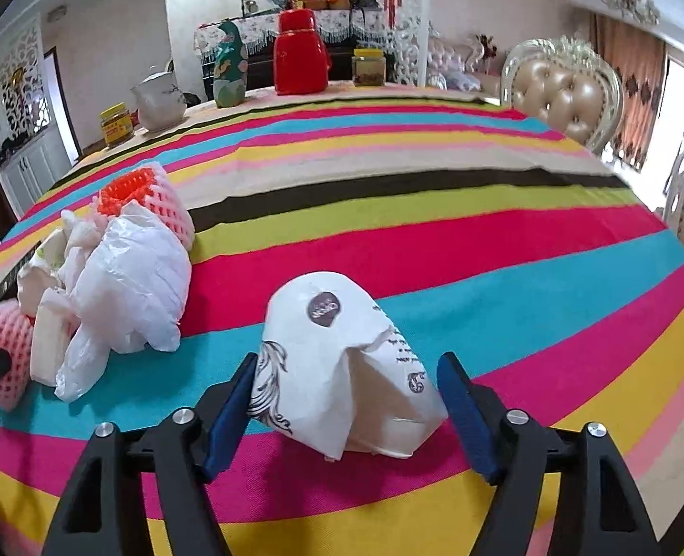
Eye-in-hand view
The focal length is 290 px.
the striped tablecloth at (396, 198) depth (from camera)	25.4 cm.
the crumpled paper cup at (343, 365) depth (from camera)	9.3 cm.
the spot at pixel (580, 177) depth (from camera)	31.6 cm.
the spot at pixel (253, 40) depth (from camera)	164.9 cm.
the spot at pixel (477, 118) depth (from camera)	47.6 cm.
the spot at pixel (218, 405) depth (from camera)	8.0 cm.
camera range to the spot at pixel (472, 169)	30.1 cm.
